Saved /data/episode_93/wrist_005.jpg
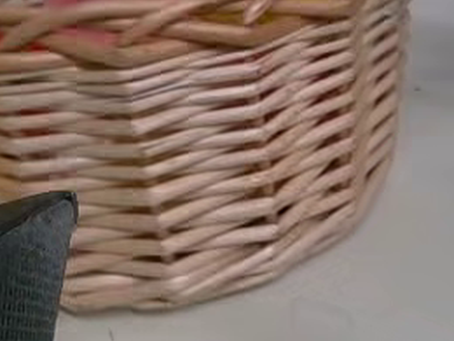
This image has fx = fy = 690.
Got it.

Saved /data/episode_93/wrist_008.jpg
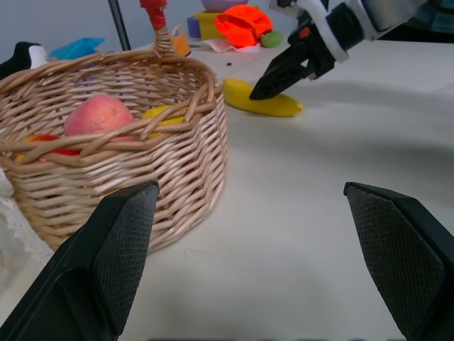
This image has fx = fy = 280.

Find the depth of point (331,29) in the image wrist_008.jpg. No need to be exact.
28 cm
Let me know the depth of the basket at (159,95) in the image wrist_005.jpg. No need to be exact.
18 cm
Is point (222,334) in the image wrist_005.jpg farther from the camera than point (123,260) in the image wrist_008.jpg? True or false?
true
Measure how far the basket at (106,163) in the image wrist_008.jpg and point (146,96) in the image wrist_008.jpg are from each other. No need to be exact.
17 cm
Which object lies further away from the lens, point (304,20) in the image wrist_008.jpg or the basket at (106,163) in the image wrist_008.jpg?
point (304,20) in the image wrist_008.jpg
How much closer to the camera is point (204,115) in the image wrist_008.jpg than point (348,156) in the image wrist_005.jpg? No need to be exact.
3 cm
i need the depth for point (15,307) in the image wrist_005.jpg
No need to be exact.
8 cm
